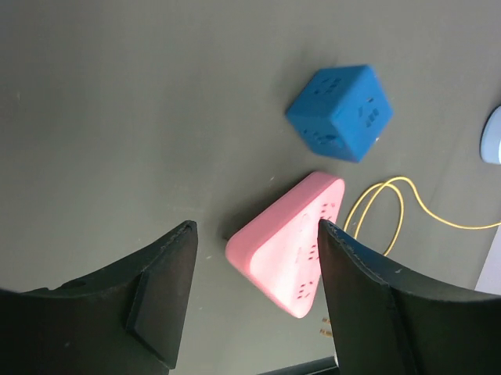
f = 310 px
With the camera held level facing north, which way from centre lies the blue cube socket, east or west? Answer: East.
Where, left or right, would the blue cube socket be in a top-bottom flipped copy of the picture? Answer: Right.
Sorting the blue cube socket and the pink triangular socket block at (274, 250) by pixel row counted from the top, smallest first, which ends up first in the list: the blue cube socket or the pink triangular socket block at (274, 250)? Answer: The blue cube socket.
